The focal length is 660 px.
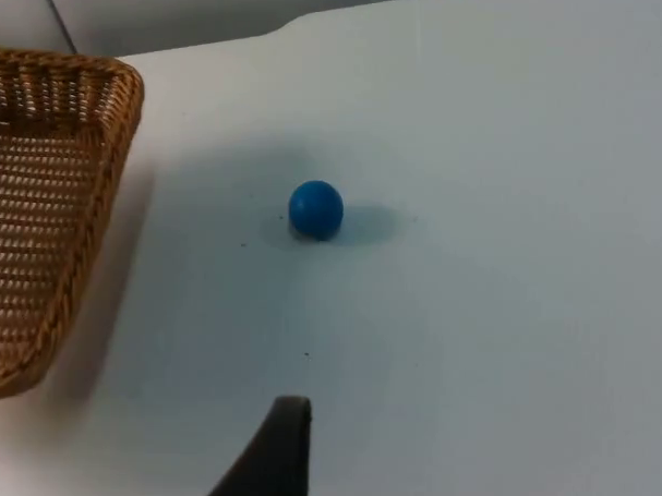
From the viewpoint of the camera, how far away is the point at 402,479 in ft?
1.270

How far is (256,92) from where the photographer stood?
2.225 ft

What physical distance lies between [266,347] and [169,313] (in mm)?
87

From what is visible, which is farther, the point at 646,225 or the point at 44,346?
the point at 646,225

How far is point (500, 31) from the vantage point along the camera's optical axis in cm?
67.7

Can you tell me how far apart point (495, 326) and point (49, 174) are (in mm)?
378

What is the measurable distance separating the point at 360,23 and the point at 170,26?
21.4cm

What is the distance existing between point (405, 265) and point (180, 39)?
438 millimetres

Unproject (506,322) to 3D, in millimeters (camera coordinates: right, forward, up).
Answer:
(118, 446, -50)

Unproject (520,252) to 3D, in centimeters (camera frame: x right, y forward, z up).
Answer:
(13.8, 48.4, -0.3)

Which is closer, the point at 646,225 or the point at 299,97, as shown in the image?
the point at 646,225

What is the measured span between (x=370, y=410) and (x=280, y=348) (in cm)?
8.1

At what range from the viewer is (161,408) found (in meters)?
0.448

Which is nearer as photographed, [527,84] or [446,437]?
[446,437]

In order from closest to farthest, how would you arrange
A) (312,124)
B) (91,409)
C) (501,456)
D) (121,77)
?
(501,456), (91,409), (121,77), (312,124)

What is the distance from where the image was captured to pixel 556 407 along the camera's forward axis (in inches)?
15.74

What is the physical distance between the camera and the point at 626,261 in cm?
46.2

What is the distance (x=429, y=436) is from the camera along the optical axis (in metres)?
0.402

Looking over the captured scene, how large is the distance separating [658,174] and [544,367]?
0.196m

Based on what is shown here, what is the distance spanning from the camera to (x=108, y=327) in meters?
0.502

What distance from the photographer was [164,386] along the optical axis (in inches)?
18.06

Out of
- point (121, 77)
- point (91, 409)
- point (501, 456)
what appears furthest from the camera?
point (121, 77)

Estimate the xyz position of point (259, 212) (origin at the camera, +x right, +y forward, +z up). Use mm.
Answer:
(-61, 560, 30)
